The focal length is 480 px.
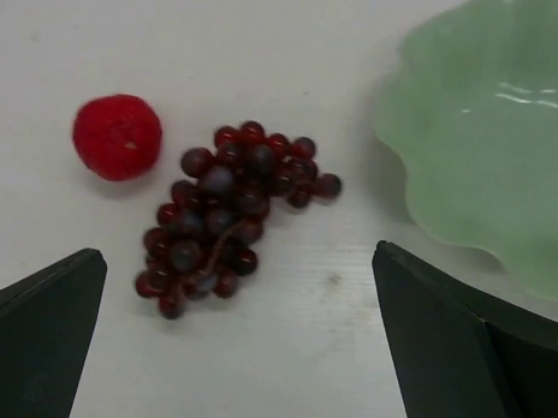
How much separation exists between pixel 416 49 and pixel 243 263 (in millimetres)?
197

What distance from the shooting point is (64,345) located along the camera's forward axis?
11.5cm

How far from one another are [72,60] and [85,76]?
0.080 feet

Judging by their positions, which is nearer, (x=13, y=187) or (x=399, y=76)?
(x=399, y=76)

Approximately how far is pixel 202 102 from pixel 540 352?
14.71 inches

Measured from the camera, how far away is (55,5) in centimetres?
45.5

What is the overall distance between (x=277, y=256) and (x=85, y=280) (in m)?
0.235

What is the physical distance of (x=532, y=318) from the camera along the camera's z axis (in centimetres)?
8.9

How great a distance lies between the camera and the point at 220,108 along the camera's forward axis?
0.405m

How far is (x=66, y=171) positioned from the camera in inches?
15.46

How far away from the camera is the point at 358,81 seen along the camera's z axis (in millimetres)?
407

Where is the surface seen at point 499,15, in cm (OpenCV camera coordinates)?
(16.5, -14.5, 35.6)

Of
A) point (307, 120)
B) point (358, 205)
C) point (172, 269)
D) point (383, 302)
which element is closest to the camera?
point (383, 302)

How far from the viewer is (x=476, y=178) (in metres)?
0.368

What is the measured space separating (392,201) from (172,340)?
195mm

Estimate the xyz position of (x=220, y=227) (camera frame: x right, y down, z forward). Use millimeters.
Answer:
(-38, 12, 308)

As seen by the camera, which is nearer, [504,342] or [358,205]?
[504,342]

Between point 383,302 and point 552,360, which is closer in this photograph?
point 552,360

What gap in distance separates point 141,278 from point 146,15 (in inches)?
10.68

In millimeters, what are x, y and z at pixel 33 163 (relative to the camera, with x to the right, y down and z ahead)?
(-213, -39, 397)

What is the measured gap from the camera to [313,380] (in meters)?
0.329

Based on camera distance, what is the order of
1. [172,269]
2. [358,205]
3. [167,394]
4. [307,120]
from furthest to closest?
[307,120]
[358,205]
[167,394]
[172,269]

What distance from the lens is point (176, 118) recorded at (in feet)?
1.324
